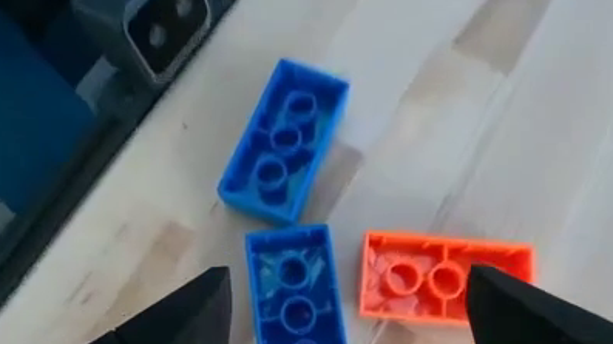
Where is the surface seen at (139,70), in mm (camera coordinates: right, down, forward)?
(-69, -42, 210)

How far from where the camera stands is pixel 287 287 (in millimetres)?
192

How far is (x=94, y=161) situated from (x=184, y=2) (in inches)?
3.12

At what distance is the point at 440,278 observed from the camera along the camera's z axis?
0.190 metres

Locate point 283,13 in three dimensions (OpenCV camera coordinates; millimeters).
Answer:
(-11, -77, 248)

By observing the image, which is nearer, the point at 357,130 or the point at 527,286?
the point at 527,286

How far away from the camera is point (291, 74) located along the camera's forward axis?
0.699ft

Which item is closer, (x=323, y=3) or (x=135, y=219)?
(x=135, y=219)

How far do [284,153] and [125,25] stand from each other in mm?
77

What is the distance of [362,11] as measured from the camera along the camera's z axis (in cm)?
24.8

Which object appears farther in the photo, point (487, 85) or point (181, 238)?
point (487, 85)

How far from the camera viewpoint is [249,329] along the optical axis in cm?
19.7

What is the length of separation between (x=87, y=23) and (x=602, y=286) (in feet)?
0.765

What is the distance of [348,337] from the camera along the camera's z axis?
7.69 inches

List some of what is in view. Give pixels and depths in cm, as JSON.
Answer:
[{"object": "red-orange block", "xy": [443, 276], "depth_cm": 19.0}]

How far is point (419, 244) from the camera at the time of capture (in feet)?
0.626

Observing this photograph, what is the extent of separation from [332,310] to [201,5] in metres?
0.141

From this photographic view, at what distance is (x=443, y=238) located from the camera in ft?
0.687
